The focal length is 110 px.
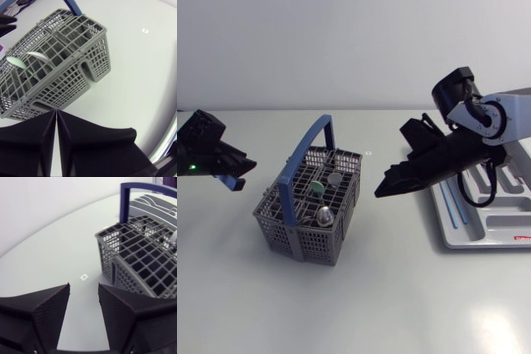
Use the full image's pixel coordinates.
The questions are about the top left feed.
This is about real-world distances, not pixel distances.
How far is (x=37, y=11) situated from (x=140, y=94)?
0.651 metres

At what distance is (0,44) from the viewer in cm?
47.8

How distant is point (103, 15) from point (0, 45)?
1.919 ft

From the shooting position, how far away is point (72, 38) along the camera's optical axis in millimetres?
163

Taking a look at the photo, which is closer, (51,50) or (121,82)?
(51,50)

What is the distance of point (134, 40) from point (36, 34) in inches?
9.55

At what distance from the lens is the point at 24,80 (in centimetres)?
15.3

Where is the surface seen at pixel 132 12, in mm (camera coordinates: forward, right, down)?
(302, 176, -253)

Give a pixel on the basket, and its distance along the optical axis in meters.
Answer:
(52, 69), 0.144 meters

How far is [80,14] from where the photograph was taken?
165 millimetres

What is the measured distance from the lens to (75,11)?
15.7cm

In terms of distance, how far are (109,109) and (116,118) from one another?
0.97 inches

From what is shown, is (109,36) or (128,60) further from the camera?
(109,36)

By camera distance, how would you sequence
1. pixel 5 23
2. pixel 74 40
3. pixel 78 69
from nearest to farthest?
pixel 74 40, pixel 78 69, pixel 5 23

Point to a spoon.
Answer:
[15, 62]

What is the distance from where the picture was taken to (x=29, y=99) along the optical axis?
0.484 feet

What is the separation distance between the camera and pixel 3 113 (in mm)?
137

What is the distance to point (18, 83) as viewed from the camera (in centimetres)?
15.3

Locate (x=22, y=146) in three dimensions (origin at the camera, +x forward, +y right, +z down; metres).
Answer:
(0.032, -0.023, 0.022)
